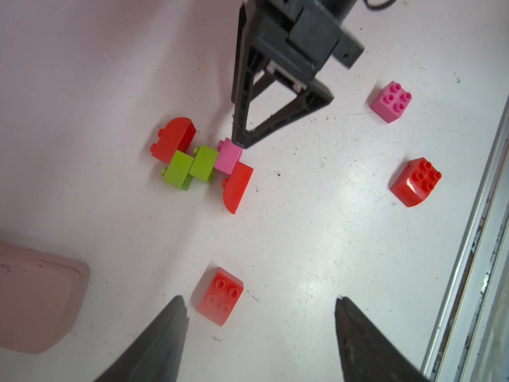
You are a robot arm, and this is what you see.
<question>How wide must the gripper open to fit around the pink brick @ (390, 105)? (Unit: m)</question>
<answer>0.034 meters or so.</answer>
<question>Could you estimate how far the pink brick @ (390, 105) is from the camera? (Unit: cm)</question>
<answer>About 25.6 centimeters from the camera.</answer>
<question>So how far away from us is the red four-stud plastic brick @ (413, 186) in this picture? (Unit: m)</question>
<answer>That's 0.250 meters.</answer>
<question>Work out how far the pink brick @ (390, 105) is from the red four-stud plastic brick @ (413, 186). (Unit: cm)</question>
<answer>That's roughly 9.4 centimeters.</answer>
